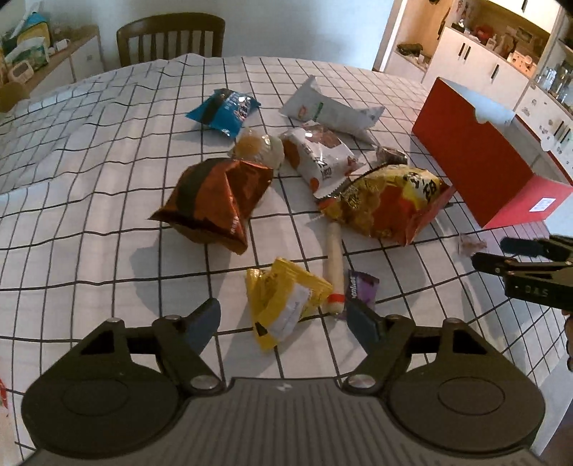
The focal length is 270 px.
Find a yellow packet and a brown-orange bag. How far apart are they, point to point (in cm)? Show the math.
Yellow packet: pixel (283, 308), depth ≈ 16.2 cm
Brown-orange bag: pixel (215, 203), depth ≈ 17.6 cm
Gap in the image plane ≈ 8.1 cm
Depth gap = 17.6 - 16.2 = 1.4 cm
Distance = √(gap in the image plane² + depth gap²) = √(8.1² + 1.4²) = 8.2 cm
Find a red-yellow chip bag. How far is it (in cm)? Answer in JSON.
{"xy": [387, 206], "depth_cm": 20.7}
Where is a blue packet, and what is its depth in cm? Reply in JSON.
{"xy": [224, 109], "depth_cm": 28.9}
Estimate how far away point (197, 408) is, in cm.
4.9
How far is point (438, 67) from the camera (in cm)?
183.6
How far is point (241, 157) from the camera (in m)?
0.24
